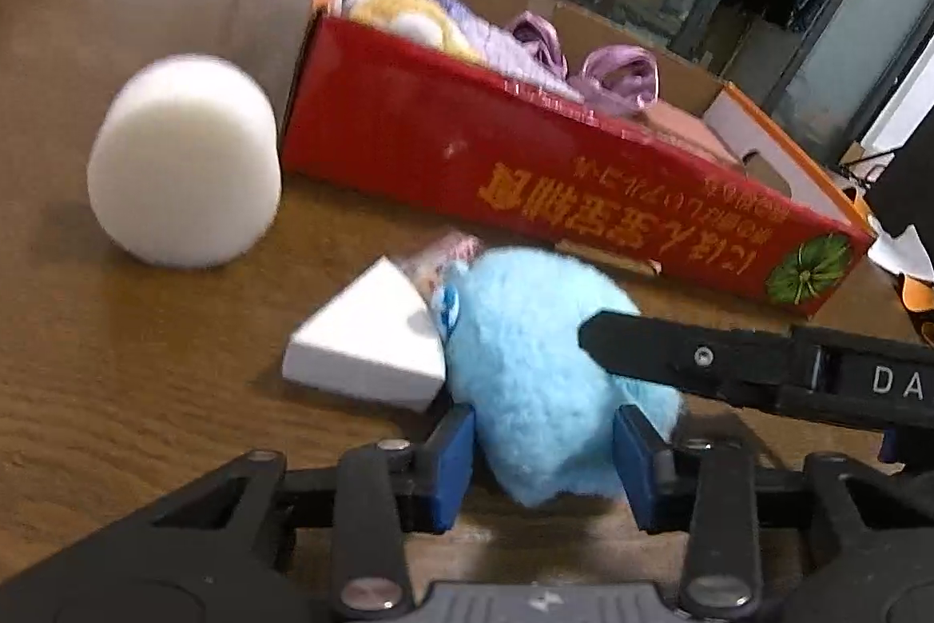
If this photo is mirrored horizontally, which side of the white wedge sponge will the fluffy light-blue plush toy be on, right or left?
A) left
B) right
A)
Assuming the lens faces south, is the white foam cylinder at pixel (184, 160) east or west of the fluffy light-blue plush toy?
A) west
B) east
B)
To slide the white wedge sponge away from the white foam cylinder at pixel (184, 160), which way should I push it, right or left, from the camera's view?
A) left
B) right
B)
